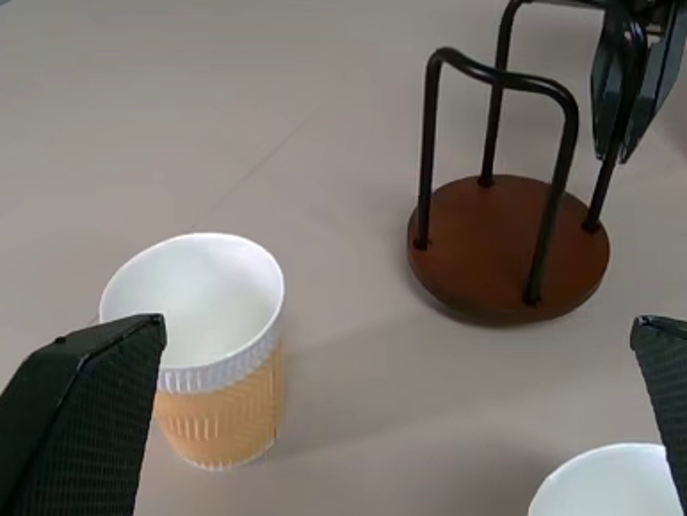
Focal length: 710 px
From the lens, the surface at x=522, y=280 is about 37.0 cm away.
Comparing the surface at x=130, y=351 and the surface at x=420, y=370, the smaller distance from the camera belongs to the surface at x=130, y=351.
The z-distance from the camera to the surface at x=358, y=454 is 32.0 cm.
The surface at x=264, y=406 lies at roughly 29.0 cm from the camera.
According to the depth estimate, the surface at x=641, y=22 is 31.9 cm from the camera.
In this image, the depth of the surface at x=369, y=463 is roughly 31.7 cm.
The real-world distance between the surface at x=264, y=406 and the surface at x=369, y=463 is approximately 6.1 cm.
